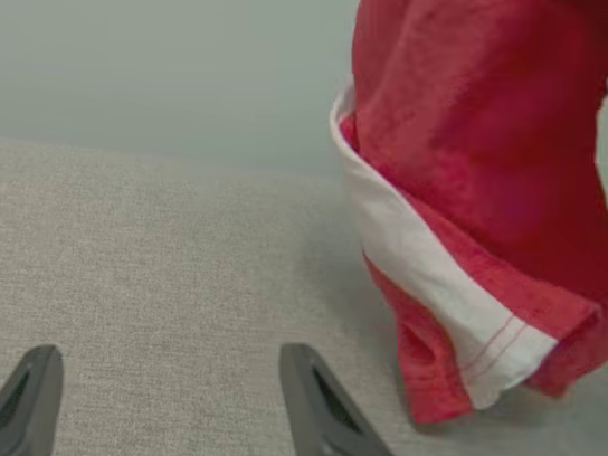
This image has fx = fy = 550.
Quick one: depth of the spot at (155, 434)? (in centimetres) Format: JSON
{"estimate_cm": 18.3}
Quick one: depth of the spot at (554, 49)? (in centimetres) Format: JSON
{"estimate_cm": 20.9}
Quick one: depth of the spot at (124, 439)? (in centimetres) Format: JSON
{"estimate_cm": 17.7}
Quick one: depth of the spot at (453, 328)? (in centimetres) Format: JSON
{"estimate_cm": 21.5}
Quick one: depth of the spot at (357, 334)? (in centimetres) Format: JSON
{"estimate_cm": 26.6}
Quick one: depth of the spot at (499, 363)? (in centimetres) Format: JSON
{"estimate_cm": 20.5}
